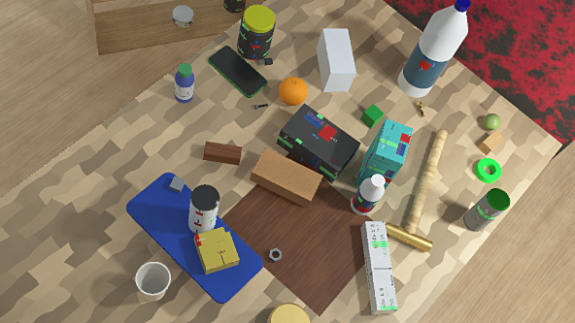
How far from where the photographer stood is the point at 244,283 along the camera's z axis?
1281 mm

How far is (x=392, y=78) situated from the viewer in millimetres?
1684

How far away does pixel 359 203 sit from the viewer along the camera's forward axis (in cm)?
145.0

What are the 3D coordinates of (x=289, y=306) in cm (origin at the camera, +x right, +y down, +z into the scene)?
(0.5, 29.5, 133.3)

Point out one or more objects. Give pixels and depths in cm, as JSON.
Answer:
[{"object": "phone", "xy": [237, 71], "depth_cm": 160.3}, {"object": "jar", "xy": [255, 32], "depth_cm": 153.7}, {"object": "can", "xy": [487, 209], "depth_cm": 142.7}]

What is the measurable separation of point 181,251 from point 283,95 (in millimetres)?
468

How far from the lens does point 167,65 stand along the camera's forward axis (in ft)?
7.912

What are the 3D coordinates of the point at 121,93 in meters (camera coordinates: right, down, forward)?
(-0.583, -0.239, 2.327)

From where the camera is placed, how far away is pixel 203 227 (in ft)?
4.163

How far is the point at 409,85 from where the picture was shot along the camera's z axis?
5.380ft

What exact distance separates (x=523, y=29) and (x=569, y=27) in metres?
0.114

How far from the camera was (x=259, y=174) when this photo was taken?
1449mm

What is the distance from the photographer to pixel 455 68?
1732 millimetres

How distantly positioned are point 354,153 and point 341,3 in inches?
18.73

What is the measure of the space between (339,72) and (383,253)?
17.39 inches
